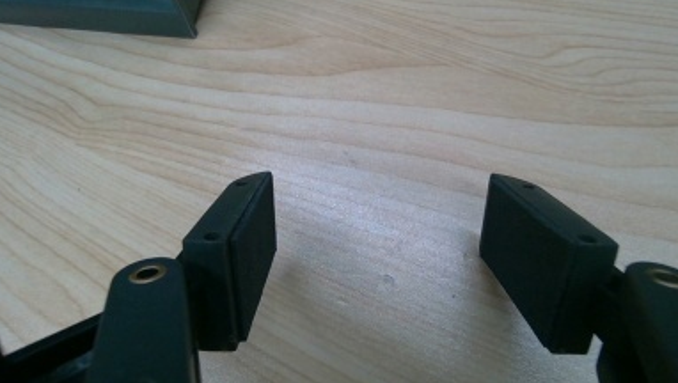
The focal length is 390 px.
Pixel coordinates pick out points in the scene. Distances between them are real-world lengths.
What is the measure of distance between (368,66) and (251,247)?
96 millimetres

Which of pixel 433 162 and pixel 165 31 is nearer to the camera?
pixel 433 162

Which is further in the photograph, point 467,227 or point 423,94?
point 423,94

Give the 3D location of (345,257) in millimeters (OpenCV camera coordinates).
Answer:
(2, 19, 111)

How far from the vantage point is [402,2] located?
16.6 cm

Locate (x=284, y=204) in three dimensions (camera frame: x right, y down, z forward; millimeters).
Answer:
(-17, 4, 121)

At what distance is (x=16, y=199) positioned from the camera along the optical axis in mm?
134

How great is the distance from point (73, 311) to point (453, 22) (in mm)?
167

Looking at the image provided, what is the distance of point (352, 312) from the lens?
0.102m

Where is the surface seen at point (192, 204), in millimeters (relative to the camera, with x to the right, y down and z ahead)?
(-47, 4, 125)

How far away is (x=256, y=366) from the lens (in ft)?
0.322

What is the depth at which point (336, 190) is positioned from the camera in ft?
0.400

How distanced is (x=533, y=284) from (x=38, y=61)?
0.697ft

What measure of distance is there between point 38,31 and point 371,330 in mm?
207

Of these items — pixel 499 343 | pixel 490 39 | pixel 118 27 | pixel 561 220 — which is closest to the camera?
pixel 561 220

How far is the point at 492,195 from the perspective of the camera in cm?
8.9

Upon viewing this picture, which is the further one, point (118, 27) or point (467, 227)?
point (118, 27)

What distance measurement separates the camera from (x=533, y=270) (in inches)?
2.96

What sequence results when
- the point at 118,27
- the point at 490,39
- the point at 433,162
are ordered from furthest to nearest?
the point at 118,27, the point at 490,39, the point at 433,162

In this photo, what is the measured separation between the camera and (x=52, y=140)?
14.6 cm

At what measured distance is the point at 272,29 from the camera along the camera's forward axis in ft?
0.544

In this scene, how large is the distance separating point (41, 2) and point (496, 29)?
0.199 m
